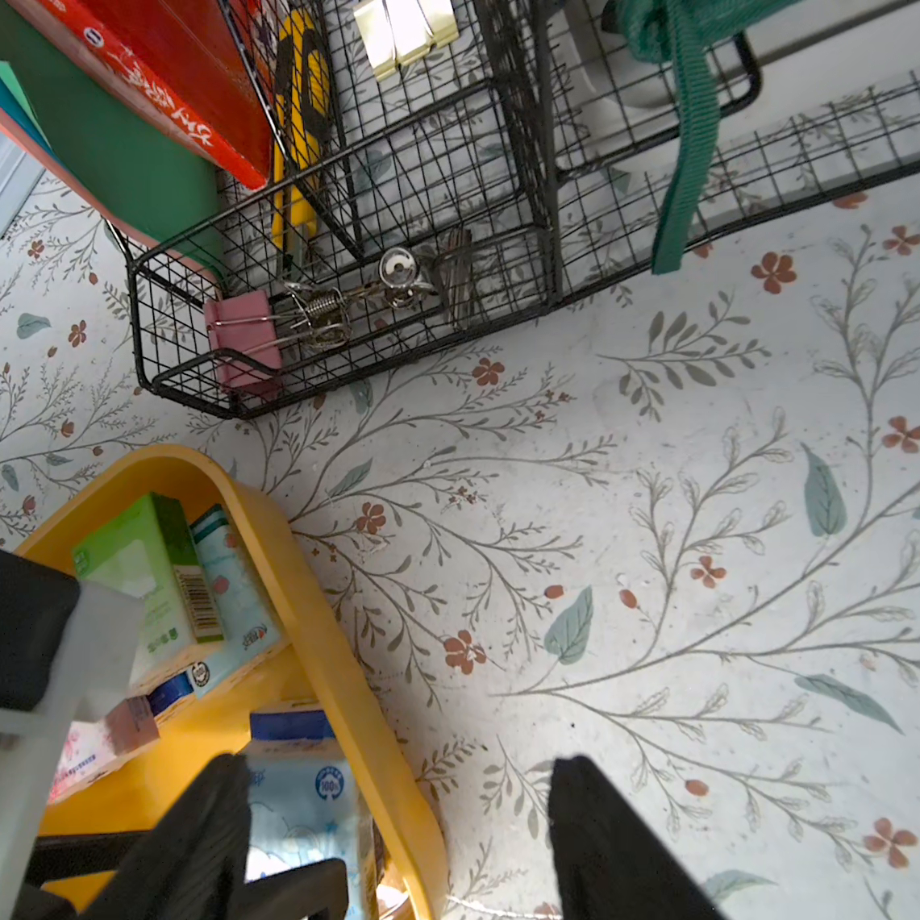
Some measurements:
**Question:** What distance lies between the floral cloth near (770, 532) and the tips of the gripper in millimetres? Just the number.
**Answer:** 205

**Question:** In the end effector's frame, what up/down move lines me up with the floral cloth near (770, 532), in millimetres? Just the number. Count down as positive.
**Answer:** 35

